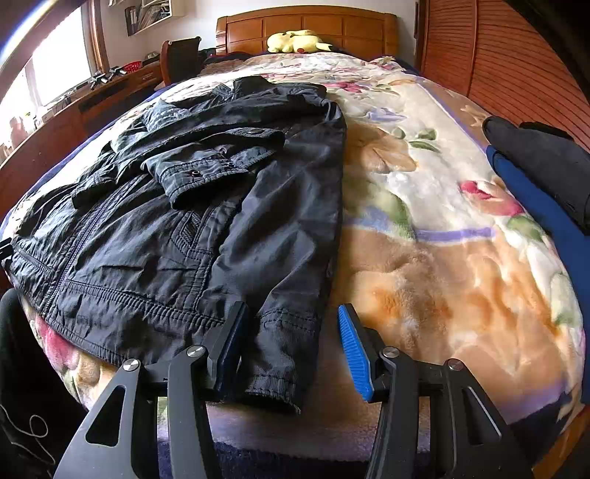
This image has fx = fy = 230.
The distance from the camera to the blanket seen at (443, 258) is 0.14 m.
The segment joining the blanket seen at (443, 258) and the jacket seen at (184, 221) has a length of 0.19 m.
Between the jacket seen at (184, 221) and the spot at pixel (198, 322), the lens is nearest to the spot at pixel (198, 322).
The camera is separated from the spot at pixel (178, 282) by 0.13 m.
